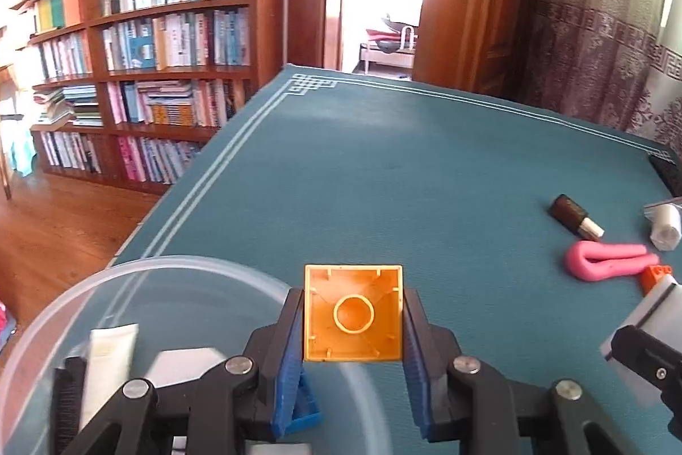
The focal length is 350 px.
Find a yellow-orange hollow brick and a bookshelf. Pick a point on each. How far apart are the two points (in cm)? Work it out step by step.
Yellow-orange hollow brick: at (353, 311), depth ≈ 10.8 cm
Bookshelf: at (158, 59), depth ≈ 109.2 cm
Gap across the image ≈ 95.2 cm
Depth gap = 109.2 − 10.8 = 98.4 cm
Total distance = √(gap across the image² + depth gap²) = √(95.2² + 98.4²) = 136.9 cm
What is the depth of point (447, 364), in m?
0.080
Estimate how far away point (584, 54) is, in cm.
52.8
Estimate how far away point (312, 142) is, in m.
0.377
